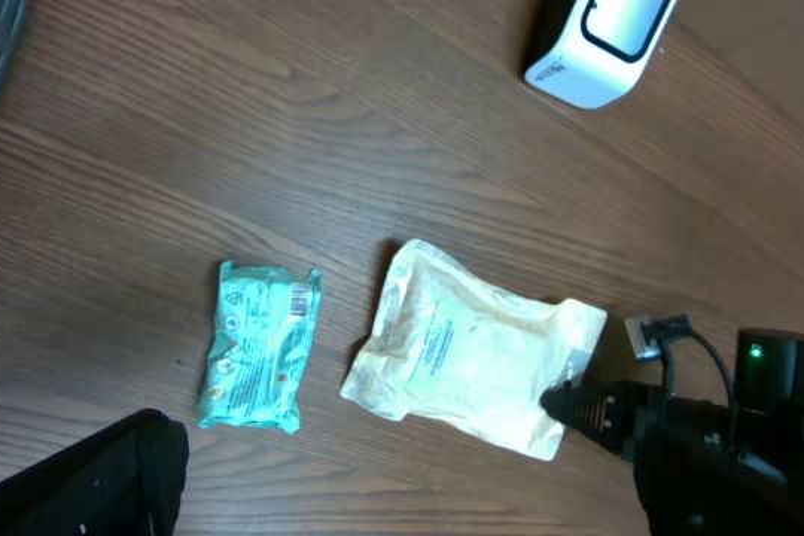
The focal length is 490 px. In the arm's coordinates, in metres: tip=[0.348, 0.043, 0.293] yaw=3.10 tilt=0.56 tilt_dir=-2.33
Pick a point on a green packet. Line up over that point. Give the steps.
Green packet: at (265, 317)
Going straight down, the gripper lands at: (259, 298)
Gap right in the picture: about 0.004 m
Gap up in the picture: about -0.015 m
Picture right, in the arm's axes = (cos(yaw), sin(yaw)) = (cos(3.10), sin(3.10)) = (-0.999, 0.042)
Picture up, in the arm's axes = (-sin(yaw), cos(yaw)) = (-0.042, -0.999)
Move = gap right * picture right + gap up * picture up = 0.004 * (-0.999, 0.042) + (-0.015) * (-0.042, -0.999) = (-0.003, 0.015) m
Target = tip + move = (0.348, 0.043) + (-0.003, 0.015) = (0.345, 0.058) m
Length of the move = sqrt((-0.003)^2 + 0.015^2) = 0.015 m
Lined up before moving (within 0.02 m)? 0.015 < 0.02, so yes
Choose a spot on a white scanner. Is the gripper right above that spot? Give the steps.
White scanner: at (596, 34)
Going straight down, the gripper lands at: (259, 298)
Gap right in the picture: about 0.260 m
Gap up in the picture: about 0.215 m
Picture right, in the arm's axes = (cos(yaw), sin(yaw)) = (cos(3.10), sin(3.10)) = (-0.999, 0.042)
Picture up, in the arm's axes = (-sin(yaw), cos(yaw)) = (-0.042, -0.999)
Move = gap right * picture right + gap up * picture up = 0.260 * (-0.999, 0.042) + 0.215 * (-0.042, -0.999) = (-0.269, -0.204) m
Target = tip + move = (0.348, 0.043) + (-0.269, -0.204) = (0.079, -0.161) m
Length of the move = sqrt((-0.269)^2 + (-0.204)^2) = 0.338 m
Lined up (within 0.02 m)? 0.338 >= 0.02, so no
